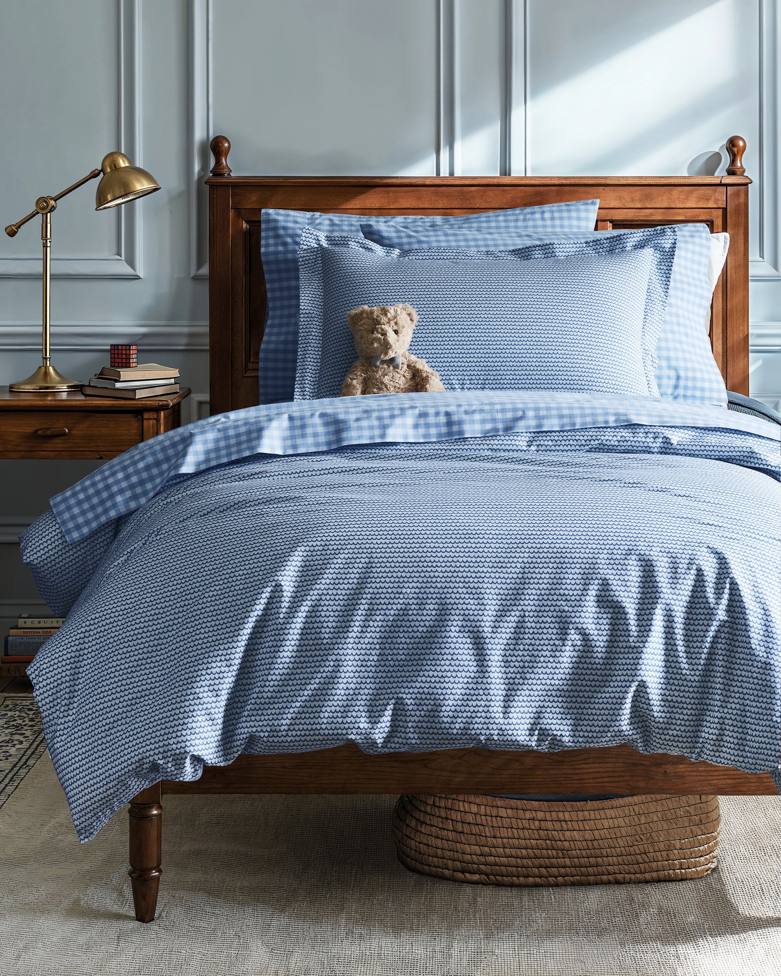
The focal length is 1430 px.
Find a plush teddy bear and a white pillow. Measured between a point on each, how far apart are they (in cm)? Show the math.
Plush teddy bear: at (387, 353), depth ≈ 245.0 cm
White pillow: at (716, 265), depth ≈ 285.4 cm
Difference in the image plane ≈ 68.8 cm
Depth difference = 285.4 - 245.0 = 40.4 cm
Straight-line distance = √(difference in the image plane² + depth difference²) = √(68.8² + 40.4²) = 79.8 cm
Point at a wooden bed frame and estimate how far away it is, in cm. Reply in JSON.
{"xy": [241, 393], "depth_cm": 297.3}
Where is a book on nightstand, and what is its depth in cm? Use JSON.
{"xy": [134, 382], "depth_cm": 272.3}
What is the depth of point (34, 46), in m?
2.974
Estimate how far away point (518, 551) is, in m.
1.806
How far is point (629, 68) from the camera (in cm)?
299.6
